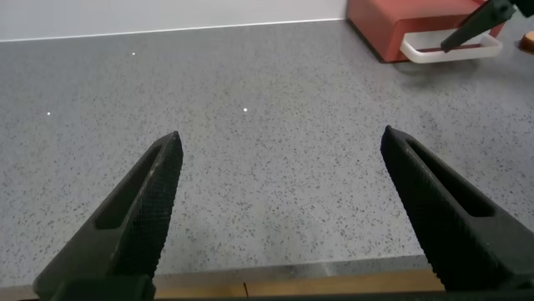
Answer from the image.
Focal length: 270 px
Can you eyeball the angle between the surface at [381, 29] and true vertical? Approximately 1°
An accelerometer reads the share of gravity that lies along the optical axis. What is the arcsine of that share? Approximately 47°
